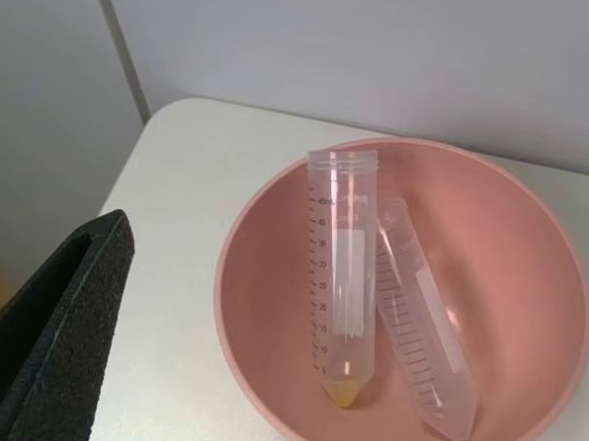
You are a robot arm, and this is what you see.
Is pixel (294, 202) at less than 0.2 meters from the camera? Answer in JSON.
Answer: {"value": false}
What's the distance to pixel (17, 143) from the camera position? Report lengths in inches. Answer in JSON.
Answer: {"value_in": 22.4}
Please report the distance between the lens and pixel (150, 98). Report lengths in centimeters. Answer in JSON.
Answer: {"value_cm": 42.6}
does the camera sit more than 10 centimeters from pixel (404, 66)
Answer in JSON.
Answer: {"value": true}
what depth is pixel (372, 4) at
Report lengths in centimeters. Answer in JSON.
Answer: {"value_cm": 31.1}
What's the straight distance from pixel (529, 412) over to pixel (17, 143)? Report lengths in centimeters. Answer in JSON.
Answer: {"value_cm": 48.8}
